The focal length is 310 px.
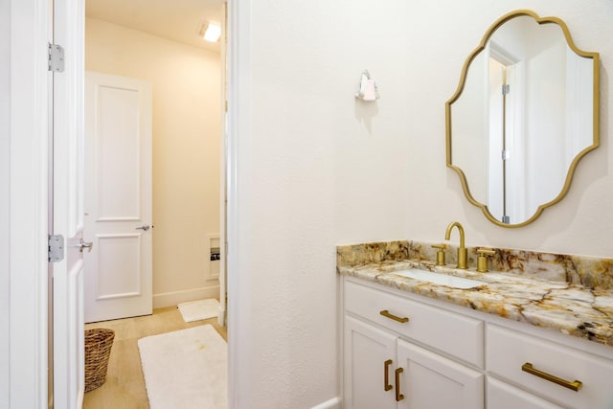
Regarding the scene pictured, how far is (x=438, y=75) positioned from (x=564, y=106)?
26.7 inches

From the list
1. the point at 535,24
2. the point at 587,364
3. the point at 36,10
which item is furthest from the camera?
the point at 535,24

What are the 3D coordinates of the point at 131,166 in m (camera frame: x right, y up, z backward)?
(-1.73, 0.38, -3.09)

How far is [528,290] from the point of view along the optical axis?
46.2 inches

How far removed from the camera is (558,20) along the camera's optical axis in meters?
1.31

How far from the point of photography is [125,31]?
3184 millimetres

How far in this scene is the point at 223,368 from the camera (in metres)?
2.17

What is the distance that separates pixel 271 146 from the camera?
4.80 ft

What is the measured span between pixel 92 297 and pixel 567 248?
353 centimetres

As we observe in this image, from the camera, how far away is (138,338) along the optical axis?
2613 mm

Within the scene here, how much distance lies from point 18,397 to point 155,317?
2227mm

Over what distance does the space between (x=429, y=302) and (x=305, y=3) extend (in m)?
1.50

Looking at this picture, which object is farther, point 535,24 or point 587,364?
point 535,24

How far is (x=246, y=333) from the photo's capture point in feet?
4.53

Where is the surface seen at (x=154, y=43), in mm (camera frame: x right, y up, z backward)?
(-1626, 1724, -3334)

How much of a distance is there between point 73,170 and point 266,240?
2.78ft

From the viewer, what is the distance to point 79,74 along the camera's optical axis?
4.62ft

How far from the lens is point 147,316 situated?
3.11m

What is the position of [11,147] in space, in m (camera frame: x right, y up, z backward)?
(-0.95, 0.18, -1.00)

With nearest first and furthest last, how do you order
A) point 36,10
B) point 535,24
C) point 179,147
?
point 36,10 → point 535,24 → point 179,147

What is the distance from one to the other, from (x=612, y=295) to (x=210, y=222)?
3429 mm

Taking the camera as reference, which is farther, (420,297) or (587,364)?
(420,297)
